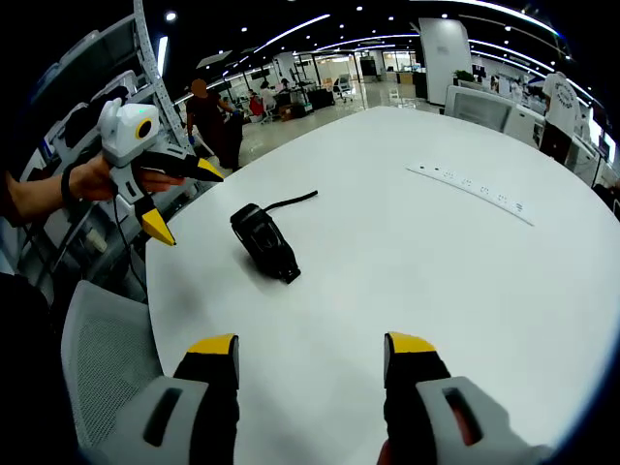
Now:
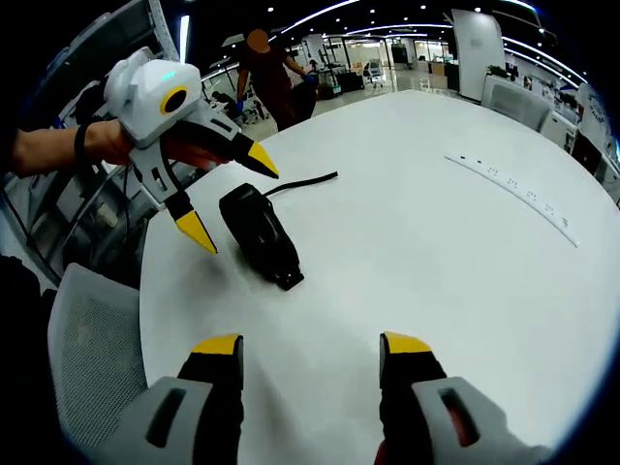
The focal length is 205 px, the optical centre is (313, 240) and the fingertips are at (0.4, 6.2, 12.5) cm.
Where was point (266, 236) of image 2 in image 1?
[271, 243]
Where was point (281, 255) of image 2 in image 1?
[282, 258]
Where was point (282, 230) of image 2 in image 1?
[282, 237]
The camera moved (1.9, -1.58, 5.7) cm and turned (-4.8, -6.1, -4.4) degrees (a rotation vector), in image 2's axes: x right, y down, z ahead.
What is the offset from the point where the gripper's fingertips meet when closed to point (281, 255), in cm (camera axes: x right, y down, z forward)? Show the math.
Match in image 1: (282, 258)
Lens distortion: small
With the camera's turn undone = (282, 258) rotated by (4.8, 6.1, 4.4) degrees = (303, 239)
Shift in x = 303 − 281 = 22 px
Pixels from centre = 303 − 313 = -10 px
Depth = (focal length × move right − pixels from centre × move ahead) / shift = (205 × 1.9 − (-10) × 5.7) / 22 = (389.5 − (-57)) / 22 = 446.5 / 22 = 20.3 cm
Right of the camera = (x − centre x) × depth / focal length = (281 − 313) × 20.3 / 205 = -3.2 cm
Down from the camera = (y − centre y) × depth / focal length = (255 − 240) × 20.3 / 205 = 1.5 cm
Offset = (right, down, depth) − fingertips = (-3.2, 1.5, 20.3) − (0.4, 6.2, 12.5) = (-3.6, -4.7, 7.8) cm
Between the fingers? no
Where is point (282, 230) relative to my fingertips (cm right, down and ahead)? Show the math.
Match in image 1: (282, 237)
Lens distortion: small
With the camera's turn undone = (282, 237) rotated by (4.8, 6.1, 4.4) degrees = (305, 218)
Shift in x = 305 − 282 = 23 px
Pixels from centre = 305 − 313 = -8 px
Depth = (focal length × move right − pixels from centre × move ahead) / shift = (205 × 1.9 − (-8) × 5.7) / 23 = (389.5 − (-45.6)) / 23 = 435.1 / 23 = 18.9 cm
Right of the camera = (x − centre x) × depth / focal length = (282 − 313) × 18.9 / 205 = -2.9 cm
Down from the camera = (y − centre y) × depth / focal length = (230 − 240) × 18.9 / 205 = -0.9 cm
Offset = (right, down, depth) − fingertips = (-2.9, -0.9, 18.9) − (0.4, 6.2, 12.5) = (-3.3, -7.1, 6.4) cm
Between the fingers? no
